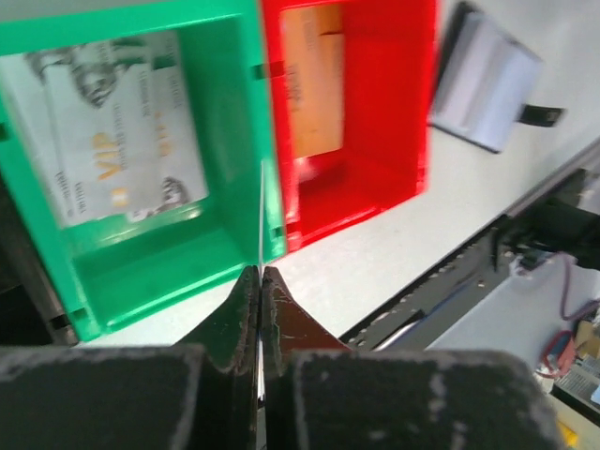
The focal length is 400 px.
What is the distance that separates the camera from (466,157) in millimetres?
455

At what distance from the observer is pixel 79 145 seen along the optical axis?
212mm

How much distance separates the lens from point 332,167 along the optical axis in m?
0.340

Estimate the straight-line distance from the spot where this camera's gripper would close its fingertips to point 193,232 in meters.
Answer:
0.150

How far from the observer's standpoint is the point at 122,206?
0.239 meters

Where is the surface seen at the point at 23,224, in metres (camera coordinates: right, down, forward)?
(-0.114, 0.000, 0.156)

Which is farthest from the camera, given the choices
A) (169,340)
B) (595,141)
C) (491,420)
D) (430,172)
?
(595,141)

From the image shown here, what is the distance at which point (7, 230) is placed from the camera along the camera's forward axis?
6.03 inches

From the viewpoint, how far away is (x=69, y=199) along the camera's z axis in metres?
0.220

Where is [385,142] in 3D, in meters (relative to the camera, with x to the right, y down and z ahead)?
(0.062, -0.060, 0.302)

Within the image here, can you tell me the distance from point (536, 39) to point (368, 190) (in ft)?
0.911

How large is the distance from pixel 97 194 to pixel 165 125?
5.7 centimetres

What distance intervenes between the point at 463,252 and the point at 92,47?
0.474 metres

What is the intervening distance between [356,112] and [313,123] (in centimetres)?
3.4

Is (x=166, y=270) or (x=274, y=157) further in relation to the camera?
(x=166, y=270)

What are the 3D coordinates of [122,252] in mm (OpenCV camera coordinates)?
(-119, 19, 261)

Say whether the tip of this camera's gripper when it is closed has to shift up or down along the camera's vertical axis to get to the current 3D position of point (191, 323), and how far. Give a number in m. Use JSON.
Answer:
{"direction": "down", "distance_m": 0.063}

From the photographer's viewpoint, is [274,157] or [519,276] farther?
[519,276]

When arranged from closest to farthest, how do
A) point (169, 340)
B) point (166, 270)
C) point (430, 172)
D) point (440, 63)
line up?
point (166, 270)
point (169, 340)
point (440, 63)
point (430, 172)

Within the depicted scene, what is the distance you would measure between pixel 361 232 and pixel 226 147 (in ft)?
0.664

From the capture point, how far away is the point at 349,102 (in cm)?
31.4

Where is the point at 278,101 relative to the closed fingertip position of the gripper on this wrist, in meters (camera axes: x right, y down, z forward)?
(0.004, -0.081, 0.054)

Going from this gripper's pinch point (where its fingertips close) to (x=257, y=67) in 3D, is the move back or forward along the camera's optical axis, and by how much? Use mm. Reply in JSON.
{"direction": "forward", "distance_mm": 41}

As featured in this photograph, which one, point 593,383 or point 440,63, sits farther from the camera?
point 593,383

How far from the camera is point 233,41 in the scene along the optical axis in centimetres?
18.4

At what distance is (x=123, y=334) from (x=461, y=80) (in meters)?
0.365

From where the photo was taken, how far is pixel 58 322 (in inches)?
7.07
